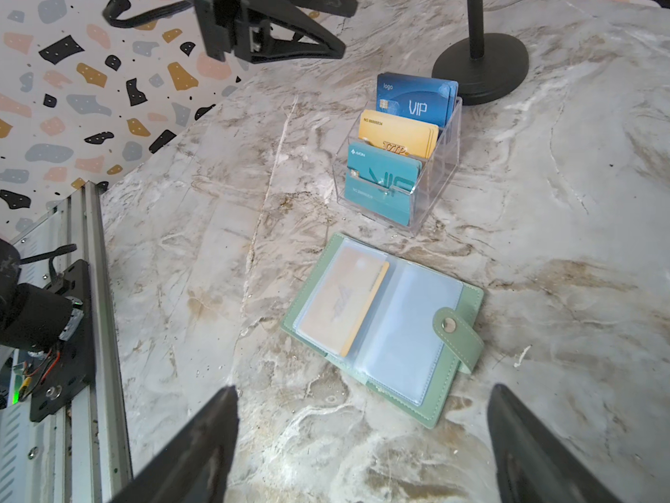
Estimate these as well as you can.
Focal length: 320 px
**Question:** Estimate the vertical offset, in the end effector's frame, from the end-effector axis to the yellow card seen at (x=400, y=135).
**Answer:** up: 13mm

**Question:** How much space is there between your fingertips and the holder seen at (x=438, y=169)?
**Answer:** about 248mm

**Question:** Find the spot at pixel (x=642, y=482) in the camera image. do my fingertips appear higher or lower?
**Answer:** higher

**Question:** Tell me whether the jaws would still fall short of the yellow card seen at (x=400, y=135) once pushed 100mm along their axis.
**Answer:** yep

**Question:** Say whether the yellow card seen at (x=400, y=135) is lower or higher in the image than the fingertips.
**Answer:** higher

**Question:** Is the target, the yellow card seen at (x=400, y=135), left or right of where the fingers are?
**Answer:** right

